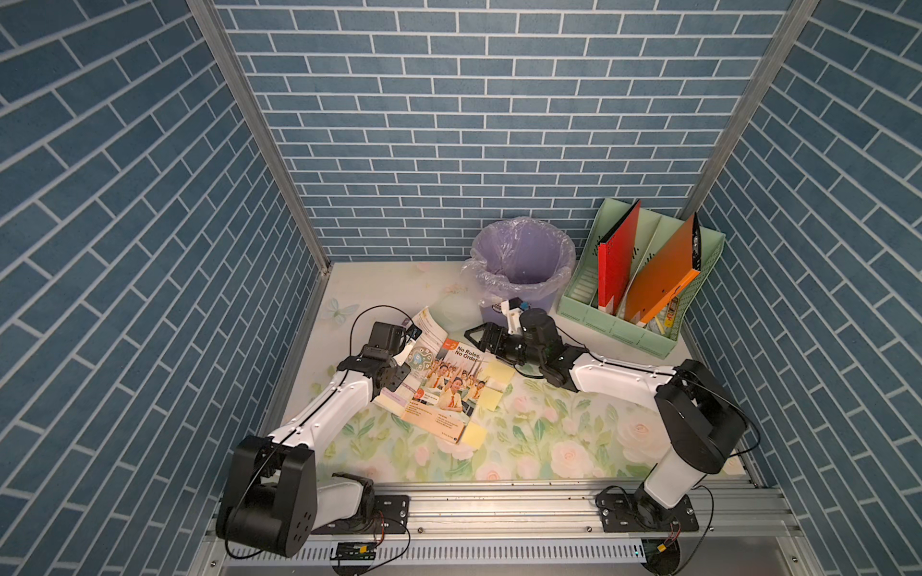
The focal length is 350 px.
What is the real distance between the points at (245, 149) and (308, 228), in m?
0.301
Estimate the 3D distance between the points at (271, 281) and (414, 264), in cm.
44.3
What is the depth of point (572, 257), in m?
0.873
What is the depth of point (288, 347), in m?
1.061
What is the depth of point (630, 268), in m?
1.148
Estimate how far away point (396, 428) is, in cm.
87.3
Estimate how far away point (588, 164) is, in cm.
98.6
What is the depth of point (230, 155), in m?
0.809
